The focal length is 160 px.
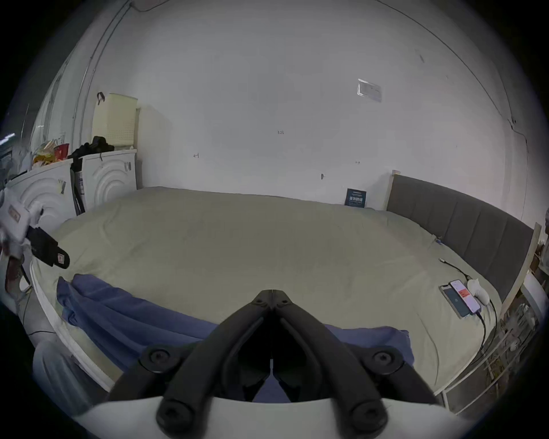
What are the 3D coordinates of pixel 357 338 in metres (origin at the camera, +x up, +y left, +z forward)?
(-0.199, -0.139, 0.202)

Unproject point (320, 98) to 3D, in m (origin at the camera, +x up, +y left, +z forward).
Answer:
(0.877, -0.335, 0.934)

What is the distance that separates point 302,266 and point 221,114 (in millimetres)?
1176

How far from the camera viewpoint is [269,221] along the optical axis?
663 mm

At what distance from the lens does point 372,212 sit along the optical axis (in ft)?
3.268

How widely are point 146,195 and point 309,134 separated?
3.942 feet

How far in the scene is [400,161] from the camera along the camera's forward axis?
1.044 metres

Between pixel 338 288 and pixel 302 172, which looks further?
pixel 302 172

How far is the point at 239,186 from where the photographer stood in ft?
3.904

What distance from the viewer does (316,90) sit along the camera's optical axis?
35.87 inches

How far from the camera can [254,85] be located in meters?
0.913

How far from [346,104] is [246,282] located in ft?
4.280

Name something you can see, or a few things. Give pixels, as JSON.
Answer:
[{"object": "grey headboard", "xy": [458, 220]}]

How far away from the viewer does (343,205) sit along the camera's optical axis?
1137 mm

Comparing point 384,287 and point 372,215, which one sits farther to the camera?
point 372,215

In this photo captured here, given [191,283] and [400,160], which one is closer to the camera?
[191,283]

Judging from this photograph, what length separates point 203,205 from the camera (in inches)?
30.94

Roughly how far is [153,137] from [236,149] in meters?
0.820
